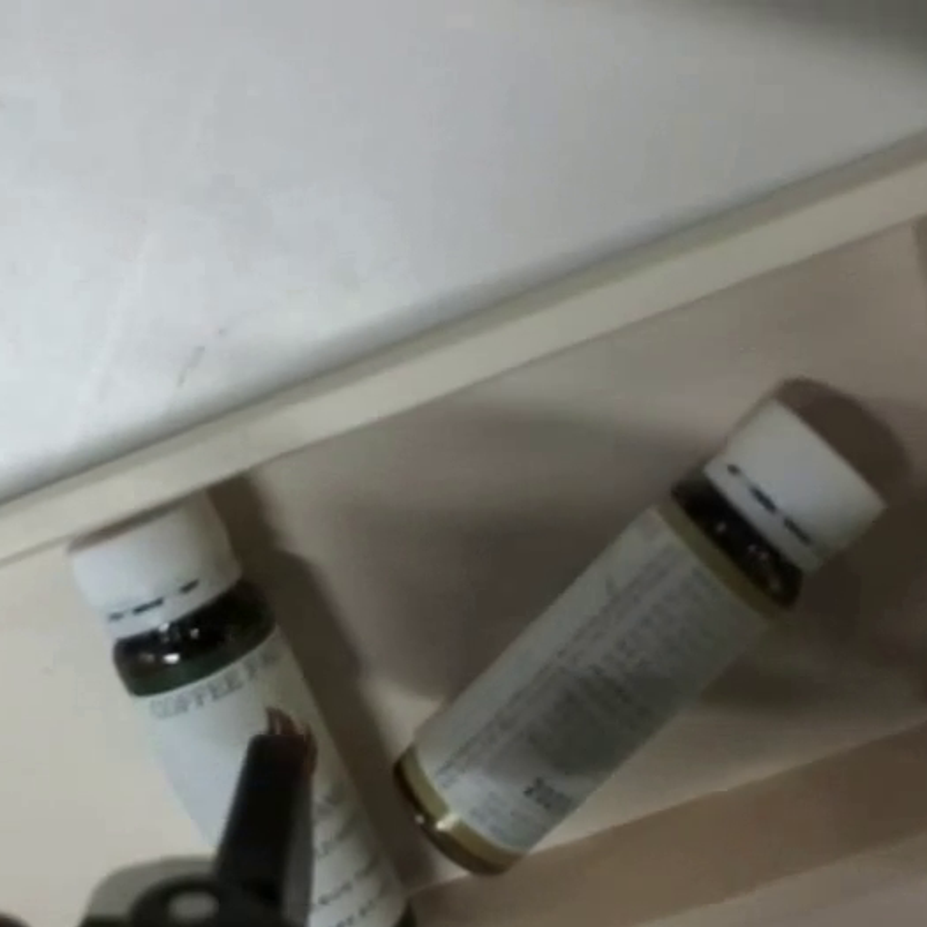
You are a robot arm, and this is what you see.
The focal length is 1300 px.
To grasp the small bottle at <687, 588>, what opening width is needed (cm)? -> 2.3cm
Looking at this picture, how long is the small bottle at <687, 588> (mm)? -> 79mm
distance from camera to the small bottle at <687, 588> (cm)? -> 17.5cm
